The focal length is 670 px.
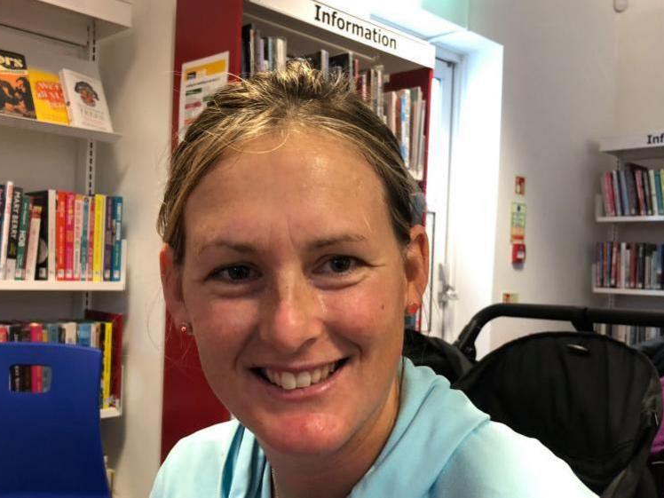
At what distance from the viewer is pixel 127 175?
8.44 feet

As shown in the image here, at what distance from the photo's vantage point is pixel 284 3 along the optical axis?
2158 mm

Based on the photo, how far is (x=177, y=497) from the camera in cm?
99

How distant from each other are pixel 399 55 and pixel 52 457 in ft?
5.83

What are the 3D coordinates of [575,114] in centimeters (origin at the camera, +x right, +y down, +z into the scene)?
(158, -87, 424)

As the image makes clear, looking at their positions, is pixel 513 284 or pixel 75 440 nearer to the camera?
pixel 75 440

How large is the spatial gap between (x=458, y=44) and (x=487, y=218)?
3.26 feet

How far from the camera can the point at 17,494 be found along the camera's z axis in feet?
6.54

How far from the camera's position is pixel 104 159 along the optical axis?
2.68 metres

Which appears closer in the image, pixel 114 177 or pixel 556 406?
pixel 556 406

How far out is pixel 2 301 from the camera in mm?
2535

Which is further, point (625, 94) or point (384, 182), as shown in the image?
point (625, 94)

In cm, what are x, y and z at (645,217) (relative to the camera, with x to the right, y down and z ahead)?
(191, -19, 396)

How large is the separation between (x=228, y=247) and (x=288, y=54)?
6.19ft

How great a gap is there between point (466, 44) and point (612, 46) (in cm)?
146

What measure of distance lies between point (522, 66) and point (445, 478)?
3.51m

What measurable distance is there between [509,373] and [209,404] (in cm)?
105

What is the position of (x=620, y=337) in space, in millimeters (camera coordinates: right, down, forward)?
(1758, 541, 3967)

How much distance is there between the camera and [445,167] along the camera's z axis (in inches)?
154

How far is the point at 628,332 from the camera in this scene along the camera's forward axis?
3.96 meters

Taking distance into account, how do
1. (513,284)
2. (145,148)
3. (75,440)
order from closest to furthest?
(75,440), (145,148), (513,284)

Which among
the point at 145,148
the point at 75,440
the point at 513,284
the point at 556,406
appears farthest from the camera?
the point at 513,284

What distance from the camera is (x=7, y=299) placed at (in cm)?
255
